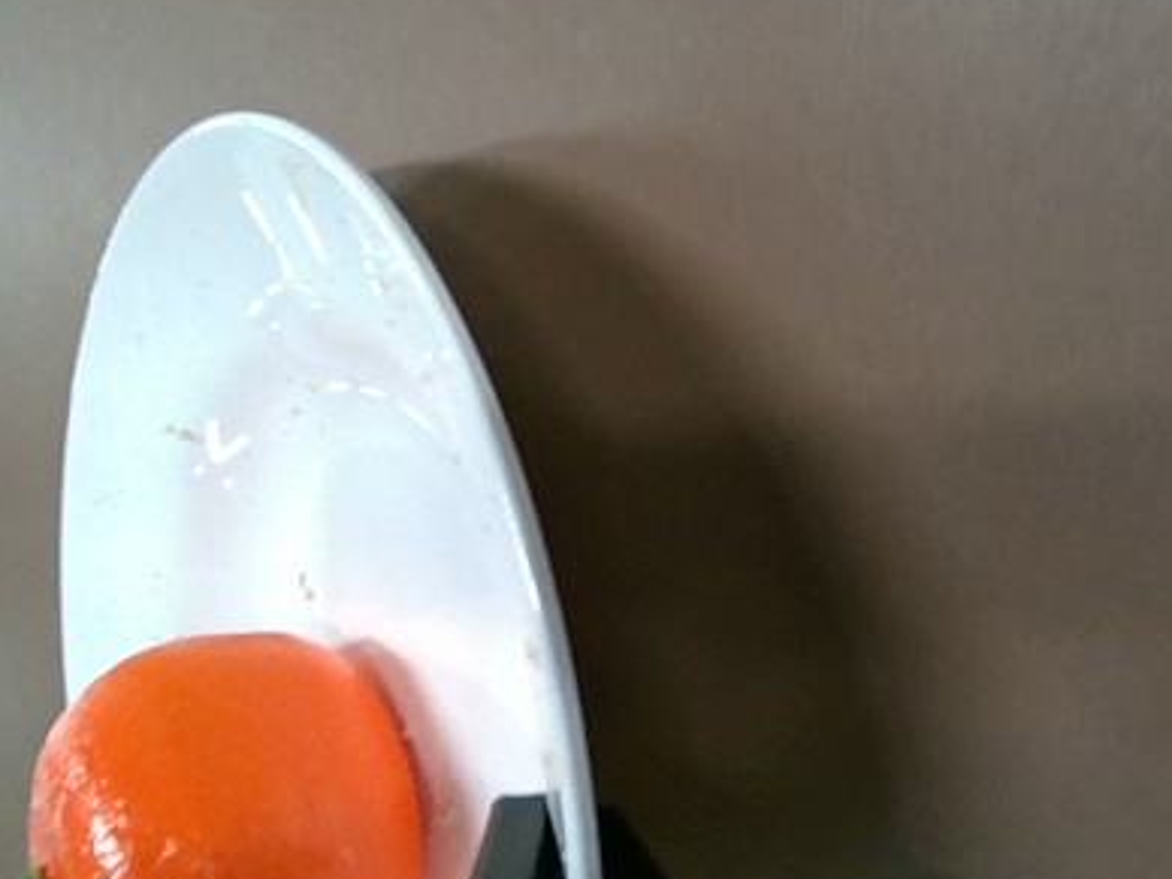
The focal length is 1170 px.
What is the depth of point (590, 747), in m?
0.205
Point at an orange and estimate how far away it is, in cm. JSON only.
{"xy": [222, 789], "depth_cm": 18.3}
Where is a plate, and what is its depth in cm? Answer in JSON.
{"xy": [291, 454], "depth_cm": 22.7}
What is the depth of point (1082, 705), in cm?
14.0
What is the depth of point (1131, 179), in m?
0.127
